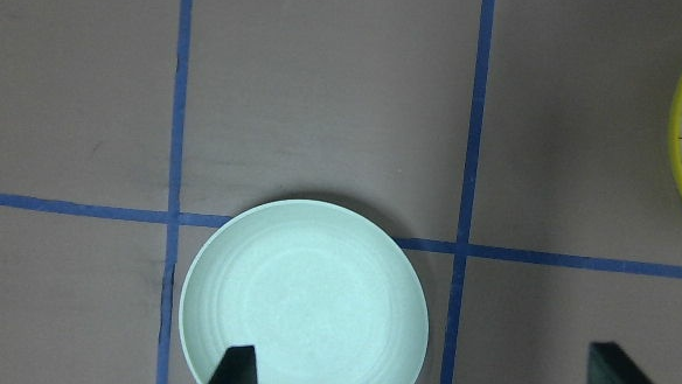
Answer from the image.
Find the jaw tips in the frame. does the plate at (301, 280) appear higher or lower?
higher
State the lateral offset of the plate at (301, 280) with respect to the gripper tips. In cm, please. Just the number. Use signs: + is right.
-7.6
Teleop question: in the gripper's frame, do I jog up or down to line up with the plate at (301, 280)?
down
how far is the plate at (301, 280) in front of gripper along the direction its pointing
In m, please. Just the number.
0.287
